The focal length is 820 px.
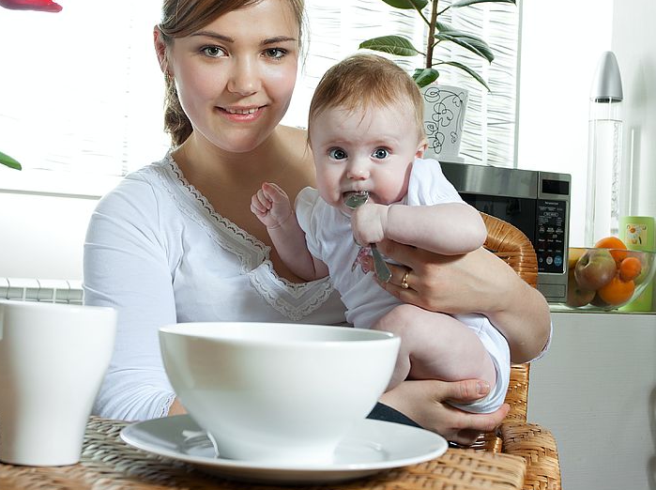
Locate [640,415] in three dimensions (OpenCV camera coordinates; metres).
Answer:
(0.91, 0.50, 2.36)

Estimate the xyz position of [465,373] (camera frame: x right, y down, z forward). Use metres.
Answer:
(0.19, 0.18, 1.11)

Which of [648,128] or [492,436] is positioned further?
[648,128]

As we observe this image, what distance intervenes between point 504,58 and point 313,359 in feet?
9.92

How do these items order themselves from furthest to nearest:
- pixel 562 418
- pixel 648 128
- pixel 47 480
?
pixel 648 128 → pixel 562 418 → pixel 47 480

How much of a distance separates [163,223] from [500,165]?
89.6 inches

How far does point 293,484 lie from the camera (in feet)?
1.65

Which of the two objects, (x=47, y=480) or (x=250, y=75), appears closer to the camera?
(x=47, y=480)

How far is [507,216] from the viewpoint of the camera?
2378mm

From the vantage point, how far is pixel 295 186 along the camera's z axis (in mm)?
1381

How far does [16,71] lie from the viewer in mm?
2443

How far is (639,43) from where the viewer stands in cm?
293

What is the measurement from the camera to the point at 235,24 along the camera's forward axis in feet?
3.76

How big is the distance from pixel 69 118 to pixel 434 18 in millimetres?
1155

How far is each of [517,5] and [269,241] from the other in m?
2.41

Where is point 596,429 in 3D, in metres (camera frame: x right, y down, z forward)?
(0.76, 0.52, 2.29)

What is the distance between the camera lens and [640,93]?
291cm

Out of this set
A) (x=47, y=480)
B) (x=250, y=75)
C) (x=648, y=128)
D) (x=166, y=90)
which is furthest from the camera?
(x=648, y=128)

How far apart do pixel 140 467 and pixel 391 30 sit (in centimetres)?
273

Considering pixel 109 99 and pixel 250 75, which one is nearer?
pixel 250 75

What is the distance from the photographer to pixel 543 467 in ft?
2.51

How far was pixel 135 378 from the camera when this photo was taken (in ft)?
3.41

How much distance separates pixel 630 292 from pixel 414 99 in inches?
61.4
